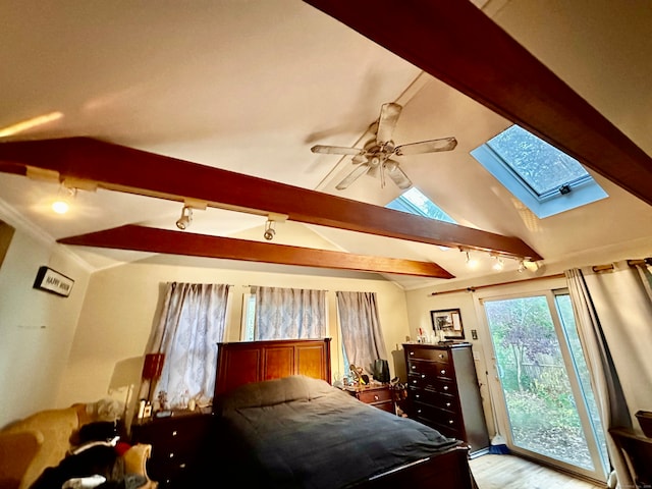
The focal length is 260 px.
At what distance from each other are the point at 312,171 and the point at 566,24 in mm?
1845

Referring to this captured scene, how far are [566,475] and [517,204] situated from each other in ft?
9.56

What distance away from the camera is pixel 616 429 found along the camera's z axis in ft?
7.51

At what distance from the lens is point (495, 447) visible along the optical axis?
10.8 feet

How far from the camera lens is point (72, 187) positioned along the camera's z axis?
4.42 ft

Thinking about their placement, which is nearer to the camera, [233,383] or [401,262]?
[233,383]

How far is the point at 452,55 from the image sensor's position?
2.79 ft

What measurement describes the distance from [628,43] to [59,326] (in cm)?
463

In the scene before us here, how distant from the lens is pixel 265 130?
164 centimetres

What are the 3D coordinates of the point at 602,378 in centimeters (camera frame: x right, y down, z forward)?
(261, 126, 241)

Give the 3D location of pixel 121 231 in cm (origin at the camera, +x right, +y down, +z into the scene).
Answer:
(-192, -12, 241)

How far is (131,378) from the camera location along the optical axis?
9.88 feet

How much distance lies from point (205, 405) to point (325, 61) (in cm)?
369

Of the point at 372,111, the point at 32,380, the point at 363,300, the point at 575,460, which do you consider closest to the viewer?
the point at 372,111

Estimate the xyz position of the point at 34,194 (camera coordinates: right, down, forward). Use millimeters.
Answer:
(-1776, -307, 1558)

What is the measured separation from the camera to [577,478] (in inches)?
104

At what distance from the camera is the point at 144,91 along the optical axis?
110 centimetres

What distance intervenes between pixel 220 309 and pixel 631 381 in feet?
14.3

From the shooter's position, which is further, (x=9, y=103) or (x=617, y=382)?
(x=617, y=382)

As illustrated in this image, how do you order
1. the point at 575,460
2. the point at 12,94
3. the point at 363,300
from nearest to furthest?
the point at 12,94 → the point at 575,460 → the point at 363,300

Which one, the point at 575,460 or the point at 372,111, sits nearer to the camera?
the point at 372,111

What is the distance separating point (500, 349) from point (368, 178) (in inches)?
118

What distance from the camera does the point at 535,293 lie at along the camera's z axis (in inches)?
126
